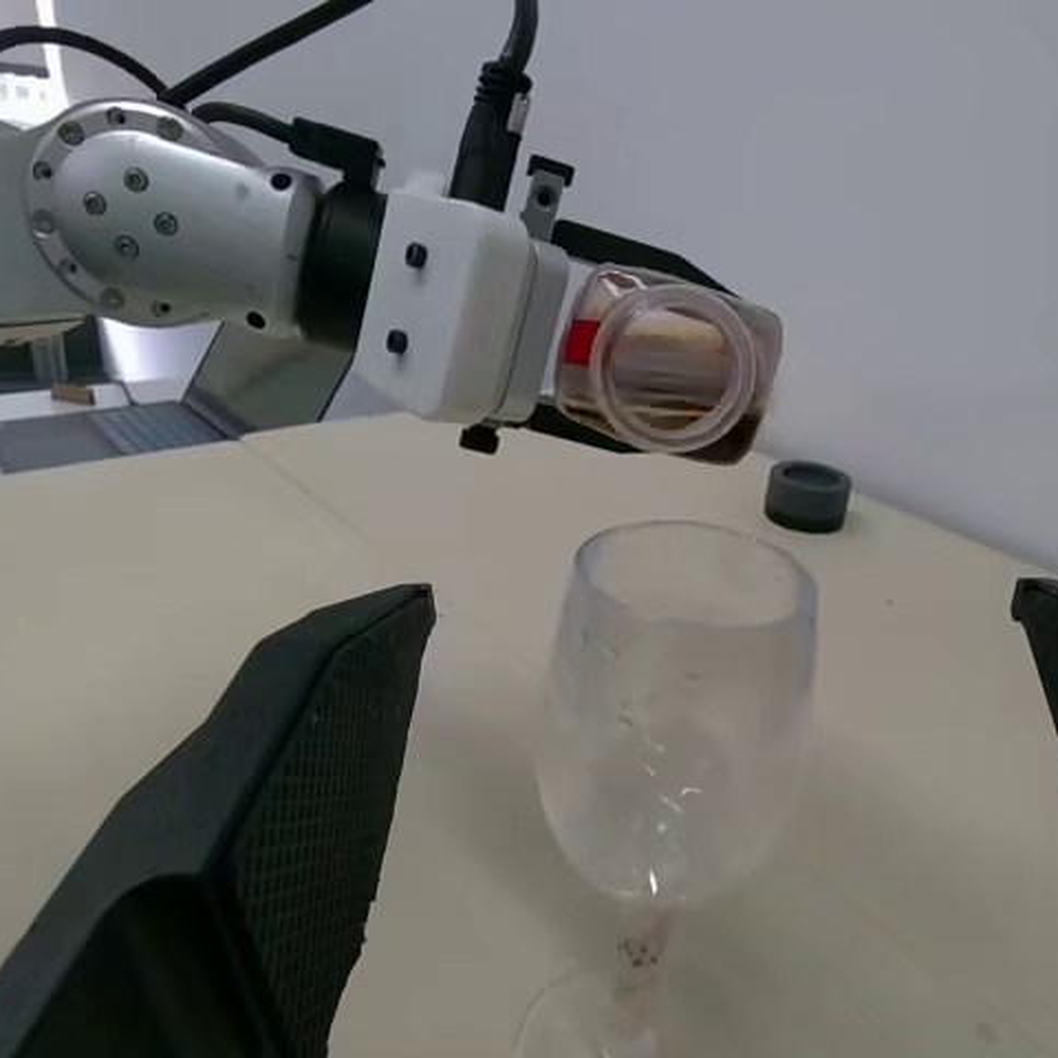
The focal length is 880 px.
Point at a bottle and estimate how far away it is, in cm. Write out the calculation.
Location: (666, 362)
Edges: (566, 335), (768, 397)
Span in pixels = √((768 - 566)² + (397 - 335)²) = 211 px
True span ≈ 4.9 cm
Depth = focal length · true span / span in pixels = 880 · 4.9 / 211 = 20.4 cm
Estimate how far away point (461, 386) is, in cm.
19.4
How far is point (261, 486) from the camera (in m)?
0.64
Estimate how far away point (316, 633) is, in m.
0.08
